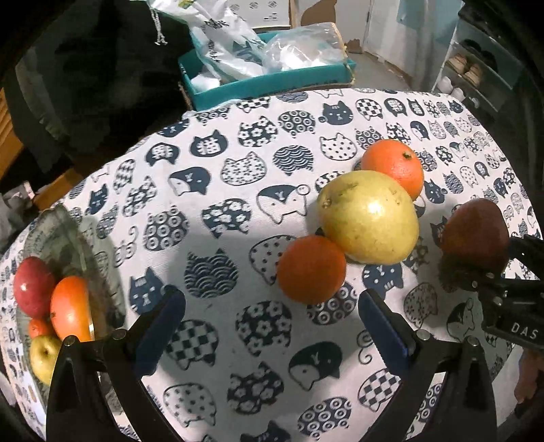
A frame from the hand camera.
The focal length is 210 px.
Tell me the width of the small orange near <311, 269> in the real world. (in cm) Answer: 4.1 centimetres
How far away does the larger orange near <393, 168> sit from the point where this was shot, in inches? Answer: 5.6 inches
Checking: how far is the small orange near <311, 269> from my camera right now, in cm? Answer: 11.6 centimetres
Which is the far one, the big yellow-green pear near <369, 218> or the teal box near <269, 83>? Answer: the teal box
